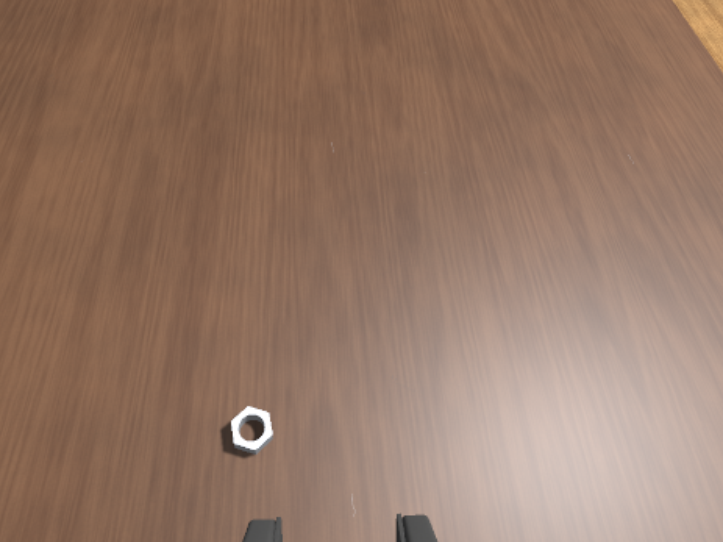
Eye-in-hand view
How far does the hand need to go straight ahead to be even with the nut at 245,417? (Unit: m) Roughly 0.053 m.
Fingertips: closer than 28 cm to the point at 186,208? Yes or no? Yes
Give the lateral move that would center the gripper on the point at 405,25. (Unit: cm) Close to 4.5 cm to the right.
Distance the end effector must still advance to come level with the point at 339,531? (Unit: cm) 3.2 cm or so.
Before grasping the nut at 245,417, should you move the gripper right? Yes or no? No
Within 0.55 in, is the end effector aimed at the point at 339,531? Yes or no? No
